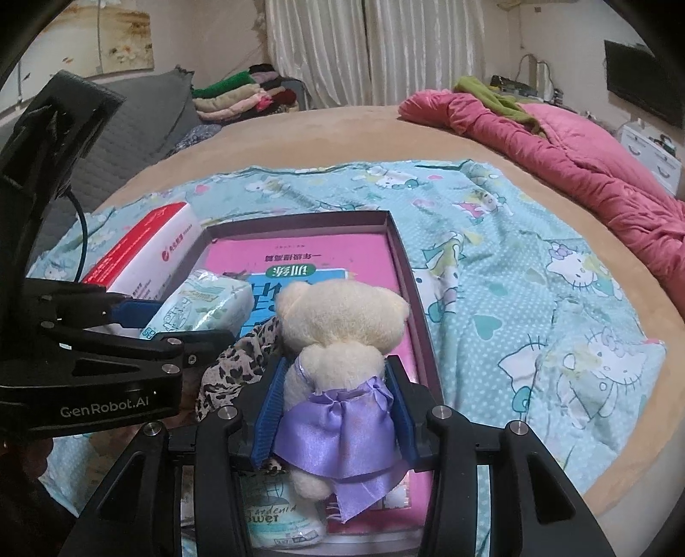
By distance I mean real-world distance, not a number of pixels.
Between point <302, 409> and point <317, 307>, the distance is 0.044 metres.
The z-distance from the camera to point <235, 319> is 0.151 metres.
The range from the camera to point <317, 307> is 0.114 metres.
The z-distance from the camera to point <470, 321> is 0.198 metres.
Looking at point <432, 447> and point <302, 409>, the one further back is point <302, 409>.
